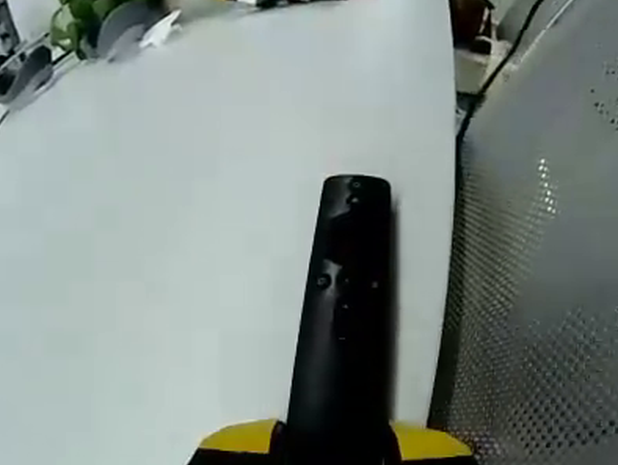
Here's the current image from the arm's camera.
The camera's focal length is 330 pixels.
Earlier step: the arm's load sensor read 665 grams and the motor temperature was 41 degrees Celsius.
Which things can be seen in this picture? There is a remote control on a table, a perforated panel, a cable, some green leaves and the gripper's fingertips.
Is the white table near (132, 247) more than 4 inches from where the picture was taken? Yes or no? Yes
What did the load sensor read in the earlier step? 665 grams
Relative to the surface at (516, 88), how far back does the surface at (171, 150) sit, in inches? 2.7 inches
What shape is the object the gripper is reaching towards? It is long and narrow with a rounded end.
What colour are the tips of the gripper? Yellow and black
